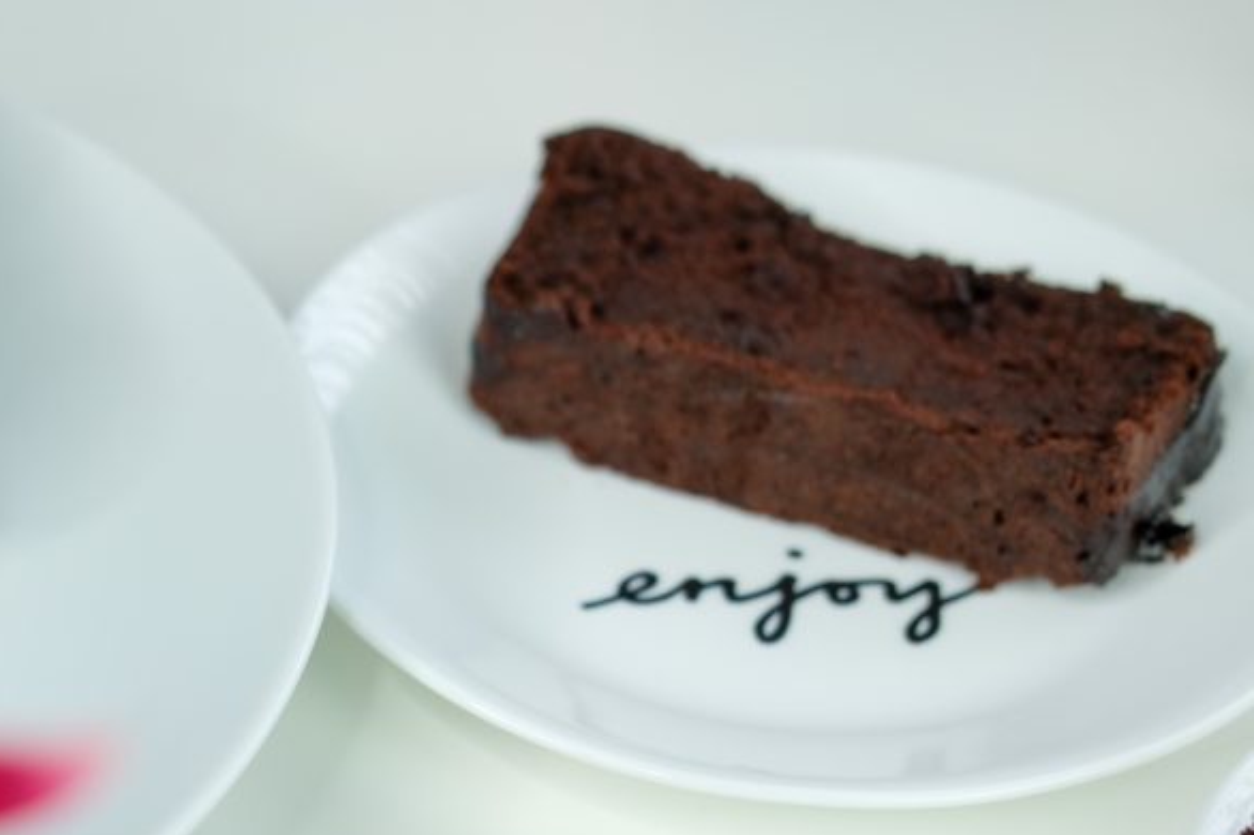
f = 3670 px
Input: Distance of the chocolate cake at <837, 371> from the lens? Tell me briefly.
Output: Approximately 54.7 centimetres.
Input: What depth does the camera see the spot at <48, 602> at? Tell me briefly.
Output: Estimated at 50.8 centimetres.
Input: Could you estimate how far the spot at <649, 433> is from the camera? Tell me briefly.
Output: 56.0 centimetres or so.
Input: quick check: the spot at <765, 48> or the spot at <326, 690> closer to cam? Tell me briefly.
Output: The spot at <326, 690>.
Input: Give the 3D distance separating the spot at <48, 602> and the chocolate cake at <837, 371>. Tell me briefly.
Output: Around 12.8 centimetres.
